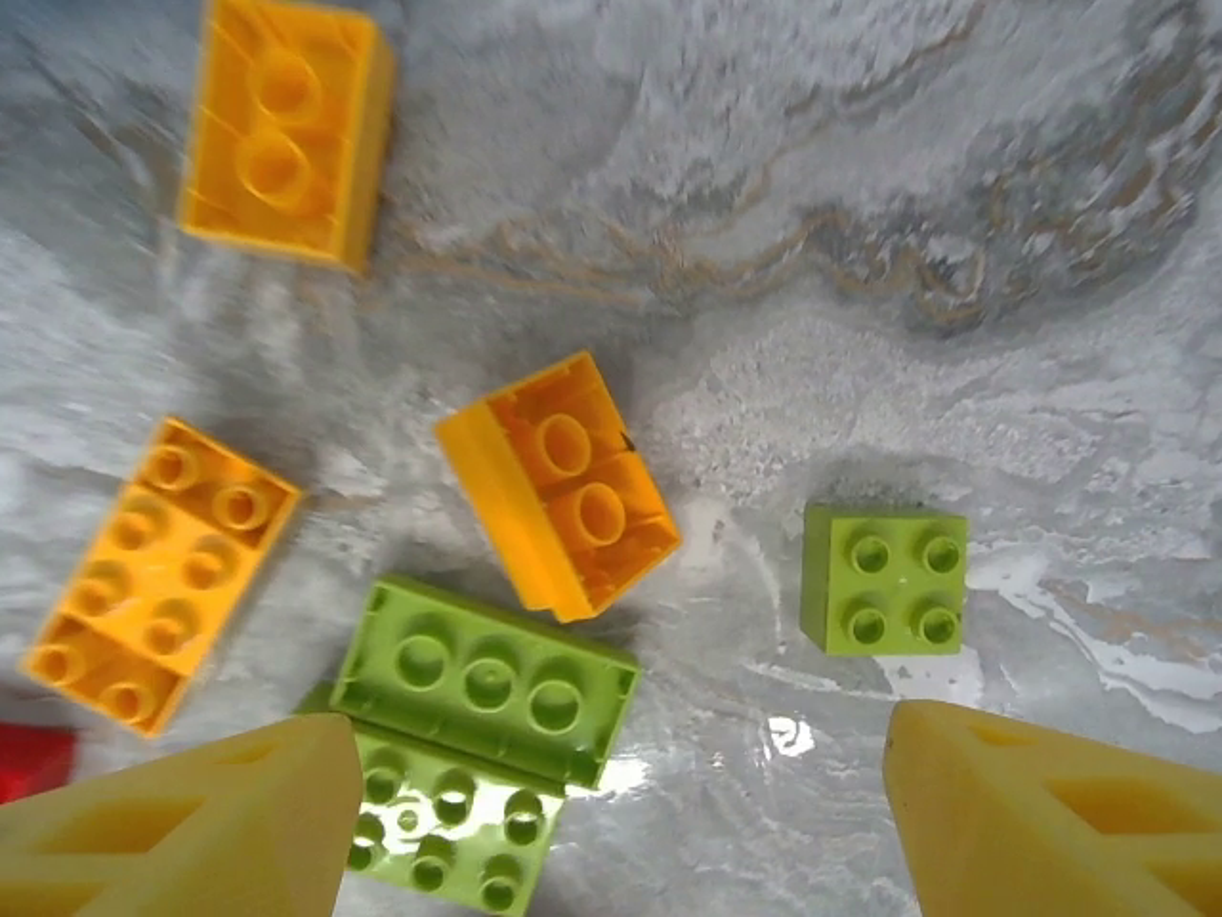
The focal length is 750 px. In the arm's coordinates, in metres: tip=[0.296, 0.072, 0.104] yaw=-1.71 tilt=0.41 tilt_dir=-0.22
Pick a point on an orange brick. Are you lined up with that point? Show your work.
Orange brick: pixel (545, 459)
Spot straight below the gripper: (606, 592)
Error right in the picture ≈ -0.012 m
Error up in the picture ≈ 0.034 m
Picture right, in the arm's axes = (cos(yaw), sin(yaw)) = (cos(-1.71), sin(-1.71)) = (-0.139, -0.990)
Picture up, in the arm's axes = (-sin(yaw), cos(yaw)) = (0.990, -0.139)
Move = error right · picture right + error up · picture up = -0.012 · (-0.139, -0.990) + 0.034 · (0.990, -0.139) = (0.035, 0.007) m
Target = tip + move = (0.296, 0.072) + (0.035, 0.007) = (0.331, 0.079) m
Length of the move = √(0.035² + 0.007²) = 0.036 m
Lined up (within 0.02 m)? 0.036 ≥ 0.02, so no
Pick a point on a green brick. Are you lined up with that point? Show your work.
Green brick: pixel (884, 587)
Spot straight below the gripper: (606, 592)
Error right in the picture ≈ 0.062 m
Error up in the picture ≈ 0.003 m
Picture right, in the arm's axes = (cos(yaw), sin(yaw)) = (cos(-1.71), sin(-1.71)) = (-0.139, -0.990)
Picture up, in the arm's axes = (-sin(yaw), cos(yaw)) = (0.990, -0.139)
Move = error right · picture right + error up · picture up = 0.062 · (-0.139, -0.990) + 0.003 · (0.990, -0.139) = (-0.006, -0.062) m
Target = tip + move = (0.296, 0.072) + (-0.006, -0.062) = (0.290, 0.010) m
Length of the move = √((-0.006)² + (-0.062)²) = 0.062 m
Lined up (within 0.02 m)? 0.062 ≥ 0.02, so no
